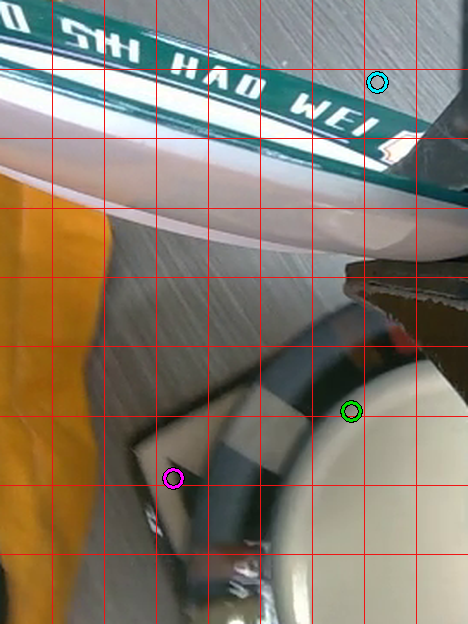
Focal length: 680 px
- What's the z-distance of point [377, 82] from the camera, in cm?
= 35.1
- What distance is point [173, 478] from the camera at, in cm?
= 28.3
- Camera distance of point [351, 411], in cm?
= 27.9
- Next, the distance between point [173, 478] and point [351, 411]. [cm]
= 7.6
